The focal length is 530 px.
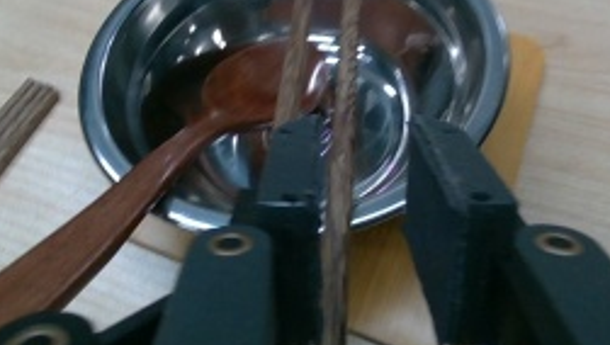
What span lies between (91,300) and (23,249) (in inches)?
1.45

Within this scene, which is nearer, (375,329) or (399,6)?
(375,329)

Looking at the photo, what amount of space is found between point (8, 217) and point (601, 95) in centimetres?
23.5

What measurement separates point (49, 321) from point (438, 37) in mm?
157

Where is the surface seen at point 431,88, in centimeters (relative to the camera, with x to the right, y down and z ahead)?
(4.5, -3.0, 18.5)

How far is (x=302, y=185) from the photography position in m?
0.08

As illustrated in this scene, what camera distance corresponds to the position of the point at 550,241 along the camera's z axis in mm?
75

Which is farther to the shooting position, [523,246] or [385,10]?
[385,10]

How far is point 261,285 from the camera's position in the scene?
0.07 meters

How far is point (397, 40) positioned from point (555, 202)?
8.1 centimetres

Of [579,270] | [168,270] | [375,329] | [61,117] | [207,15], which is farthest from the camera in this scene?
[61,117]

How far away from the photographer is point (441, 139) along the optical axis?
96 mm

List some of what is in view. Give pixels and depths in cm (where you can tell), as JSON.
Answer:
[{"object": "bowl", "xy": [171, 18], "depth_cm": 19.8}, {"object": "coaster", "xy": [523, 76], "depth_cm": 20.9}, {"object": "chopsticks", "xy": [348, 47]}, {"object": "spoon", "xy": [110, 198], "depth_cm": 13.2}]

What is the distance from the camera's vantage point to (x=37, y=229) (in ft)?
0.66

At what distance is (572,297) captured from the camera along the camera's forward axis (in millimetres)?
63

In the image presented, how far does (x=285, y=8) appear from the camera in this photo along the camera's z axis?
8.42 inches

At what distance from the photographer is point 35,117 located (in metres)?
0.23

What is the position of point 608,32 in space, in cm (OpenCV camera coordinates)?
(13.1, -6.0, 21.9)
